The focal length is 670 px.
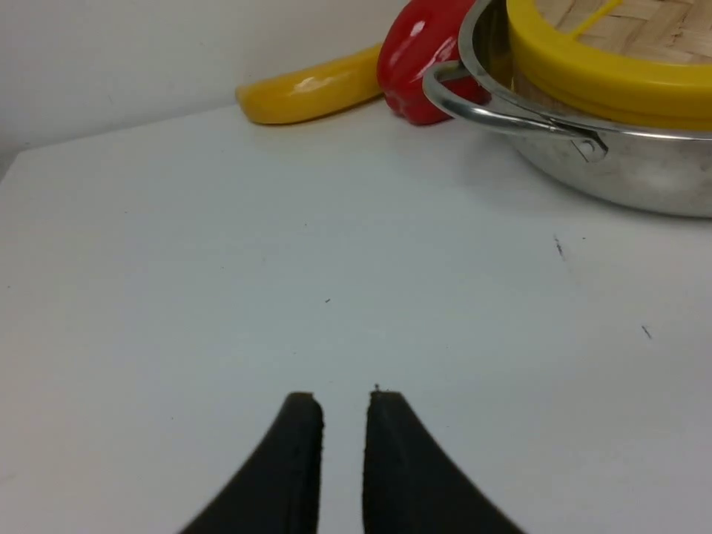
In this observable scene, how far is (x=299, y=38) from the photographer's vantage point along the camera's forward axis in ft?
1.758

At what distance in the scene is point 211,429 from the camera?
30.7cm

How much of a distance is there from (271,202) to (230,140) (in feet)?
0.343

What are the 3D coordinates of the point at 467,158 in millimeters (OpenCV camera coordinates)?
(72, -70, 435)

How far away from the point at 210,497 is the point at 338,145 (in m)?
0.276

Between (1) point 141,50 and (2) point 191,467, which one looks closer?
(2) point 191,467

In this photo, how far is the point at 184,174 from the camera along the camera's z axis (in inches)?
19.33

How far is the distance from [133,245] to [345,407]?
0.679 ft

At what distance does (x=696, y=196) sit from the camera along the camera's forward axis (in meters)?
0.320

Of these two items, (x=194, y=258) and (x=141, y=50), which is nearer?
(x=194, y=258)

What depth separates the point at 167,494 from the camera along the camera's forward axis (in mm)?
284

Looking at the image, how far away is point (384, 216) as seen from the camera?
1.328ft

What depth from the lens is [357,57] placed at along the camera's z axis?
49.5 centimetres

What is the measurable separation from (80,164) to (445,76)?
31.7cm

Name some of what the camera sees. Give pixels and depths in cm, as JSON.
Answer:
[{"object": "pot", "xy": [667, 179], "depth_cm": 31.4}]

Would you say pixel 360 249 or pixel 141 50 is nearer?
pixel 360 249

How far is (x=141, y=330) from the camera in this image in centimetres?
36.8

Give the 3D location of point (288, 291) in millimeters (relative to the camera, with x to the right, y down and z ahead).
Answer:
(-38, 13, 370)
